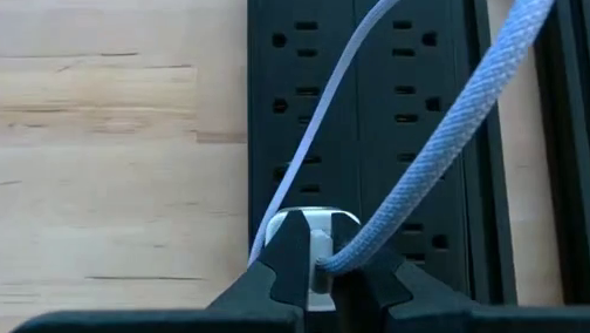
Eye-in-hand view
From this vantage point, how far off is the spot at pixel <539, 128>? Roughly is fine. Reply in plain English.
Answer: The spot at pixel <539, 128> is at a depth of 21 centimetres.
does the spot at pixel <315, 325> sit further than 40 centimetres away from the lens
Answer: No
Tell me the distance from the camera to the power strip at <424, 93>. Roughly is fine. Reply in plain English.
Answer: From the lens, the power strip at <424, 93> is about 17 centimetres away.
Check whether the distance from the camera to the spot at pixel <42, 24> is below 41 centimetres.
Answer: Yes
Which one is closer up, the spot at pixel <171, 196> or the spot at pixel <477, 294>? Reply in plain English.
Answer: Between the spot at pixel <171, 196> and the spot at pixel <477, 294>, the one closer to the camera is the spot at pixel <477, 294>.
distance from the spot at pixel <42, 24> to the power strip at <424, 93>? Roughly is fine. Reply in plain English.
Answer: The spot at pixel <42, 24> and the power strip at <424, 93> sit about 21 centimetres from each other.
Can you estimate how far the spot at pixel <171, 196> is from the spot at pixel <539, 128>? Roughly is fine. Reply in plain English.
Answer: distance from the spot at pixel <539, 128> to the spot at pixel <171, 196> is roughly 20 centimetres
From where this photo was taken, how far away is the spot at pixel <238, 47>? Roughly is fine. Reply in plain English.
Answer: Judging by eye, the spot at pixel <238, 47> is 21 centimetres from the camera.
